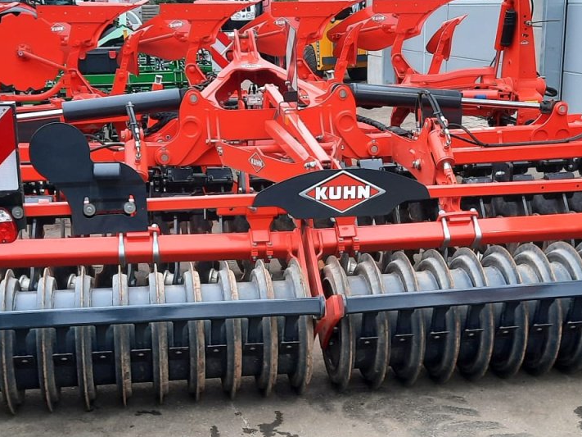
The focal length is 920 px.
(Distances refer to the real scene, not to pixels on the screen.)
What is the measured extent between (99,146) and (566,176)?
3258 millimetres

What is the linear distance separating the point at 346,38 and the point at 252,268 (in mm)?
4250

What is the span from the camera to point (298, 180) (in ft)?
13.6

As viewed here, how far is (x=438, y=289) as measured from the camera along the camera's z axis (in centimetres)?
396

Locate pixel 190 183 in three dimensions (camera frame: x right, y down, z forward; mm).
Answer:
(-701, -244, 6411)

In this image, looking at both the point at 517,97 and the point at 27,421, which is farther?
the point at 517,97

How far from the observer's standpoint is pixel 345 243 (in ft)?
14.2

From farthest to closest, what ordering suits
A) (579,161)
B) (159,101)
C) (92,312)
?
(579,161)
(159,101)
(92,312)

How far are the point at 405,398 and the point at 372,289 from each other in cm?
53

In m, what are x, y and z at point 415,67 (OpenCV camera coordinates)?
(2.31, -2.79, 17.18)

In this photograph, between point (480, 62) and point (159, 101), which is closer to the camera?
point (159, 101)

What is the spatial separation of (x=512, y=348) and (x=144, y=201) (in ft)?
5.88

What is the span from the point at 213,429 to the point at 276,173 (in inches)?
70.1

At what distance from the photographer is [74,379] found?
152 inches

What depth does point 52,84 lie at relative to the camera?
28.3 feet

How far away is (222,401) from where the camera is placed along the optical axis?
13.3 feet

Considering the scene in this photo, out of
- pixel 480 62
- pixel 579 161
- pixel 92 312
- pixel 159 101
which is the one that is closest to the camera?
pixel 92 312

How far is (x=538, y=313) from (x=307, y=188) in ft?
3.81

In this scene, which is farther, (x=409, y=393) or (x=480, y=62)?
(x=480, y=62)

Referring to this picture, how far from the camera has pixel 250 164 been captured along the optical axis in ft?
17.2

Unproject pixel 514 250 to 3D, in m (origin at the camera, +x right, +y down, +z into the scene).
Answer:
(1.22, 0.17, 5.01)

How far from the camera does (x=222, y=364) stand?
389cm

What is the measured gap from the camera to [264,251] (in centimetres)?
425
